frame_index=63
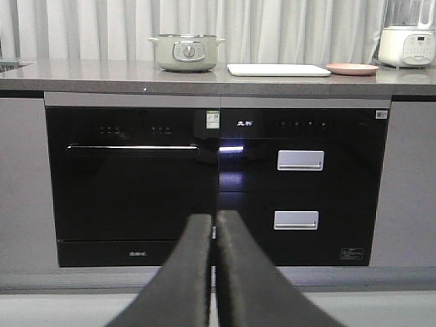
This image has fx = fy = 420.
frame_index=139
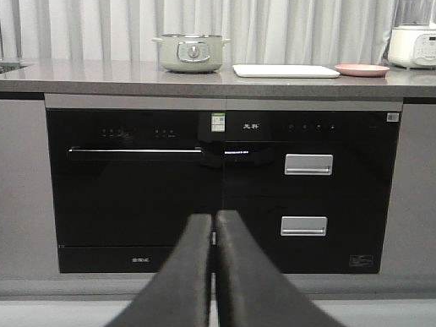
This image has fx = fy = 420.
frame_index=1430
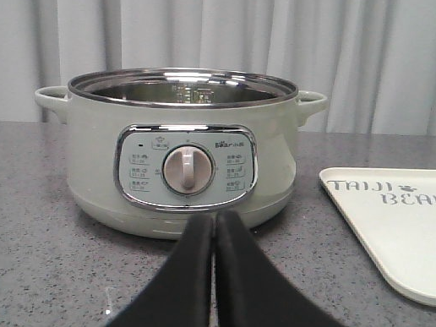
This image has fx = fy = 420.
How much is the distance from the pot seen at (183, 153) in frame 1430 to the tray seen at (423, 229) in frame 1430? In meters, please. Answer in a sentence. distance from the pot seen at (183, 153) in frame 1430 to the tray seen at (423, 229) in frame 1430 is roughly 0.3 m
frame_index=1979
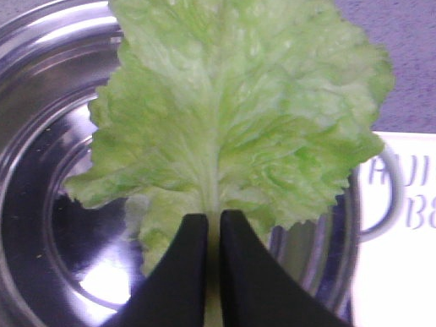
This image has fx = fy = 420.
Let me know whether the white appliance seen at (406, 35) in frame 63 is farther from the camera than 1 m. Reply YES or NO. YES
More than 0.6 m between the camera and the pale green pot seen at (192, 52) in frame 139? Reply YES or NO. YES
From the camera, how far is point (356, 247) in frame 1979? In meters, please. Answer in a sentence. The camera sees point (356, 247) in frame 1979 at a depth of 0.2 m.
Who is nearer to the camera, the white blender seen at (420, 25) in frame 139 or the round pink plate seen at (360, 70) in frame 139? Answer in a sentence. Of the two, the white blender seen at (420, 25) in frame 139 and the round pink plate seen at (360, 70) in frame 139, the one nearest the camera is the round pink plate.
